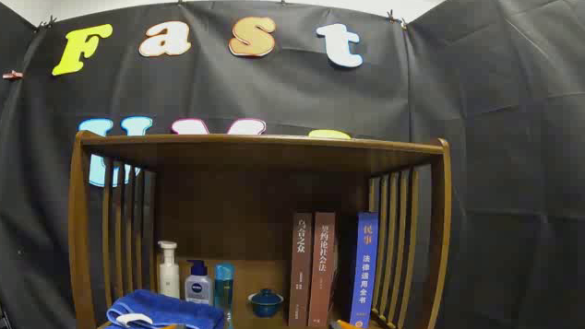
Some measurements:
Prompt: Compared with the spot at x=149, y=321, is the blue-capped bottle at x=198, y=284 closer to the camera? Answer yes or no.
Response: no

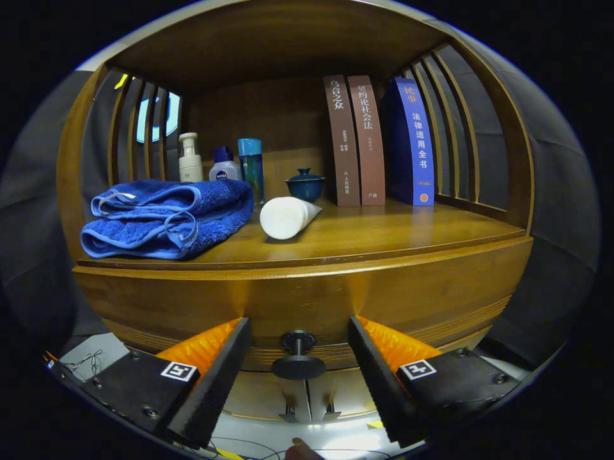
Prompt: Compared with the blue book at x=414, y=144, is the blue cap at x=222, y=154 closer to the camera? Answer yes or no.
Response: no

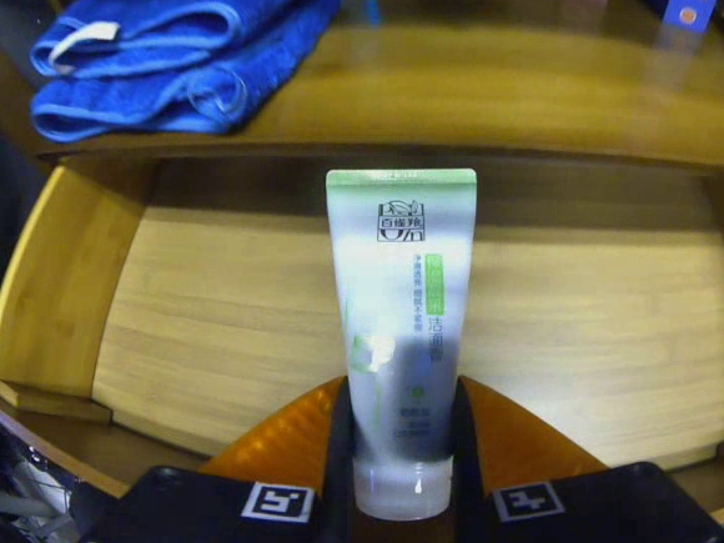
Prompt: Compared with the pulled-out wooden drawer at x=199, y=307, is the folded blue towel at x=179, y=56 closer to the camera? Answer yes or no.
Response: yes

